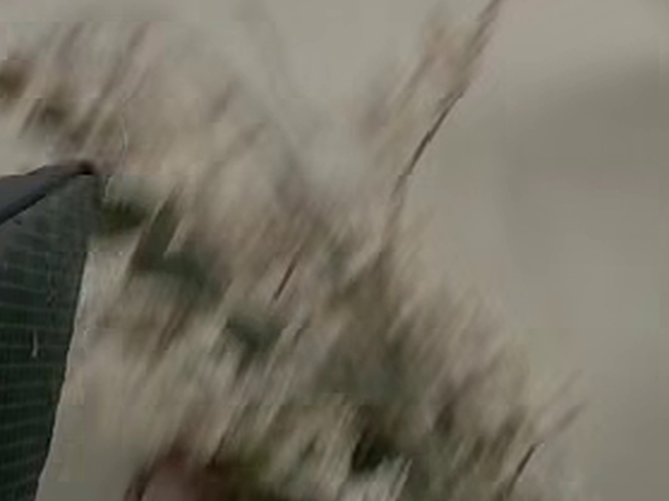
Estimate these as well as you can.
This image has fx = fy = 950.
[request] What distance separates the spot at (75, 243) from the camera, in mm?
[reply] 97
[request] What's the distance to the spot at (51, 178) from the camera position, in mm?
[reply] 95
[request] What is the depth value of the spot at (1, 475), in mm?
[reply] 77
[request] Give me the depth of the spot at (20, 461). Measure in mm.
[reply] 81
